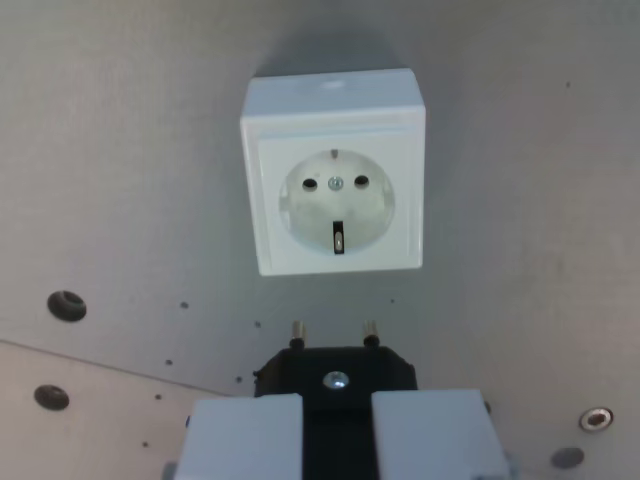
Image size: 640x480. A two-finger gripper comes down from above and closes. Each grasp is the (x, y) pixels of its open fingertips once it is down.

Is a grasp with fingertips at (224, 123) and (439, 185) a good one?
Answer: Yes

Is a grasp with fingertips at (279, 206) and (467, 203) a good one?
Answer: No

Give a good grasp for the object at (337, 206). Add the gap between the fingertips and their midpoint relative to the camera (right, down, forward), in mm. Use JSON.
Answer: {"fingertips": [[228, 173], [443, 161]], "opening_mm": 81, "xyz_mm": [5, -29, 230]}

